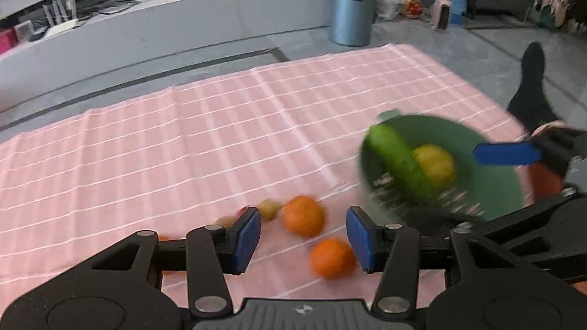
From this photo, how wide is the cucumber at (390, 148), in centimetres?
Around 2.9 centimetres
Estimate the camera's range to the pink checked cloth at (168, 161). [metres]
Around 0.403 metres
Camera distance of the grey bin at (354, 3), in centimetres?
Around 148.4 centimetres
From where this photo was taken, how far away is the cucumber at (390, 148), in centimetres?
Around 31.0 centimetres
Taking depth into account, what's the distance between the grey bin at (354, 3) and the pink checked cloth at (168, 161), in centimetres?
Around 137.8 centimetres
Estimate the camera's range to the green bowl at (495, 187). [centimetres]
Around 32.0 centimetres
